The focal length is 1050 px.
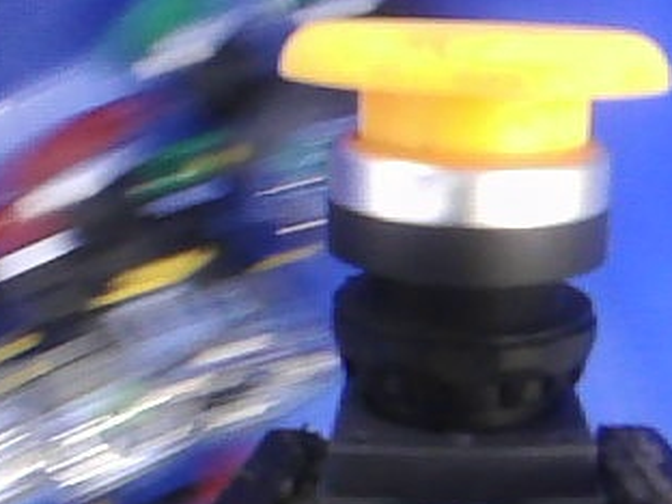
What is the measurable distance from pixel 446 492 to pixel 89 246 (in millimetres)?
196

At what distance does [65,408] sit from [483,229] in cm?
20.1

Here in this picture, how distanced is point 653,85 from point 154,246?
0.20 meters

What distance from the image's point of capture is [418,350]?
10.5 cm

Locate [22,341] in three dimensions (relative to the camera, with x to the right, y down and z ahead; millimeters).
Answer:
(-79, 23, 280)

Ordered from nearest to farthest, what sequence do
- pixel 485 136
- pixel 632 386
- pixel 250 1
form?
pixel 485 136 < pixel 632 386 < pixel 250 1

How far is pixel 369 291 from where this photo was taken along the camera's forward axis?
0.369ft

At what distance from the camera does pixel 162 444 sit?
0.919 feet

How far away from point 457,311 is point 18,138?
0.23m

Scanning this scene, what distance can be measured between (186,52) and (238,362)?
0.09 metres

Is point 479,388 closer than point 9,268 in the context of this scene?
Yes

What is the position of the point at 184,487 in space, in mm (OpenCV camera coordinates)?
(-39, 61, 281)

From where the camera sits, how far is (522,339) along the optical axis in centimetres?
10.5

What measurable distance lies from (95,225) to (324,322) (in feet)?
0.21

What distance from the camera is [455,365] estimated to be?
0.10 metres

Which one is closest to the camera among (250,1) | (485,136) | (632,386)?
(485,136)

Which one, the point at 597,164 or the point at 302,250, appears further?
the point at 302,250

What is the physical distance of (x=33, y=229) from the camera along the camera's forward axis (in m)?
0.29

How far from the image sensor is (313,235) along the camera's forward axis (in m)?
0.29

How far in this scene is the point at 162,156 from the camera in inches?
11.56

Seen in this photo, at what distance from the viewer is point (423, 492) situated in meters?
0.10

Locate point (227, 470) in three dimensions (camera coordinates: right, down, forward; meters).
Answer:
(-0.028, 0.058, 0.283)

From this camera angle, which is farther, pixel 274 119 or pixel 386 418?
pixel 274 119
